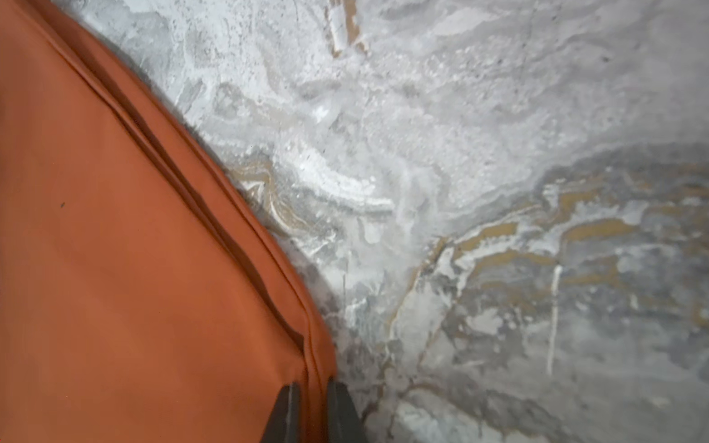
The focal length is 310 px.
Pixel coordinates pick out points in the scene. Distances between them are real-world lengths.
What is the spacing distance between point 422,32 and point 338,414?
0.119 m

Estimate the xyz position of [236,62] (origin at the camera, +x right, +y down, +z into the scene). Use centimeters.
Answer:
(-5.6, -7.0, 14.0)

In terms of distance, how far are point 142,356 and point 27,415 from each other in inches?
3.34

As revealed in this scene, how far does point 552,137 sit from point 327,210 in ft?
0.232

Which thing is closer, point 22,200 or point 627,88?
point 627,88

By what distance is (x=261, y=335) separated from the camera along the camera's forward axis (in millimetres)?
108

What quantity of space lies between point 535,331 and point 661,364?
0.024 metres

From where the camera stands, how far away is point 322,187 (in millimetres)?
114

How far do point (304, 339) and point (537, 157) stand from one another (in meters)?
0.089

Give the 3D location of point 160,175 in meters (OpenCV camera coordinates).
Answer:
(-0.091, -0.020, 0.132)

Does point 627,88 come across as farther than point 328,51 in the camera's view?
No

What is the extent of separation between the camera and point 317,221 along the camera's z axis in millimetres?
112

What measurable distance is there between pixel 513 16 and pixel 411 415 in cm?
12.0

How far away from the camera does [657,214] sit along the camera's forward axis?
0.085 m

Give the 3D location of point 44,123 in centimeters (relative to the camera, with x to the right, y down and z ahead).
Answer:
(-18.7, -5.5, 16.3)

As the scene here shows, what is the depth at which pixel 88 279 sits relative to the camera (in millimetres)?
131

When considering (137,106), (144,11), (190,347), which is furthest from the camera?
(144,11)

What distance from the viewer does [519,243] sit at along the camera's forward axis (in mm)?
92

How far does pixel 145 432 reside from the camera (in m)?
0.111

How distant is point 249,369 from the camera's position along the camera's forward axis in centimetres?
10.7

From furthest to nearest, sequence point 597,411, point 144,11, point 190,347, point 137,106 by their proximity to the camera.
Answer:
point 144,11
point 137,106
point 190,347
point 597,411

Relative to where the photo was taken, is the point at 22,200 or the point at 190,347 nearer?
the point at 190,347

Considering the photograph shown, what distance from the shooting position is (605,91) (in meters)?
0.094
